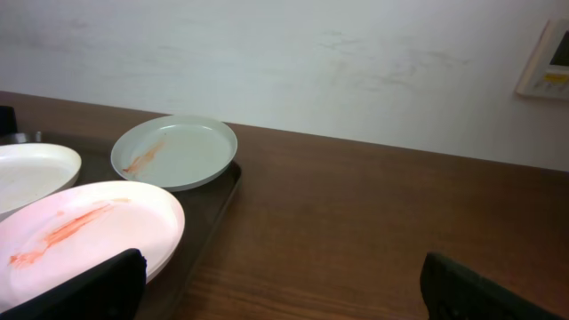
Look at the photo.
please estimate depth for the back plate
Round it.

50 cm

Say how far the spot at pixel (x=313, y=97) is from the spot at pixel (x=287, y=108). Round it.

6 cm

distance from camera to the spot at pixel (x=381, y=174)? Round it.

51 cm

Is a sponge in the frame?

no

